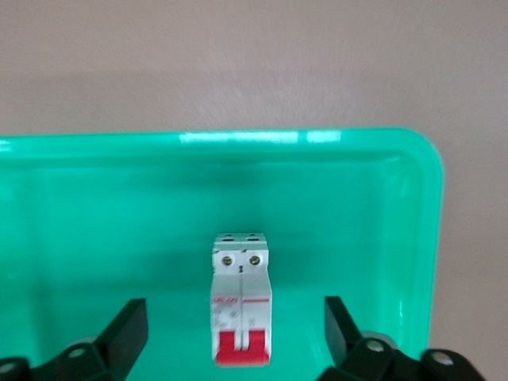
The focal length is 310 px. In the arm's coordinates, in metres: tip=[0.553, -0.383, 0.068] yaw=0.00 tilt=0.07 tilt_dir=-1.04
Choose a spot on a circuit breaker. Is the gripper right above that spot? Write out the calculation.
Circuit breaker: pixel (240, 298)
Going straight down, the gripper lands at: (235, 291)
Gap right in the image ≈ 0.003 m
Gap up in the image ≈ -0.004 m
Image right, in the arm's axes = (cos(yaw), sin(yaw)) = (cos(0.00), sin(0.00)) = (1.000, 0.000)
Image up, in the arm's axes = (-sin(yaw), cos(yaw)) = (0.000, 1.000)
Move = gap right · image right + gap up · image up = 0.003 · (1.000, 0.000) + (-0.004) · (0.000, 1.000) = (0.003, -0.004) m
Target = tip + move = (0.553, -0.383) + (0.003, -0.004) = (0.556, -0.387) m
Distance to move = √(0.003² + (-0.004)²) = 0.005 m
Lined up (within 0.02 m)? 0.005 < 0.02, so yes
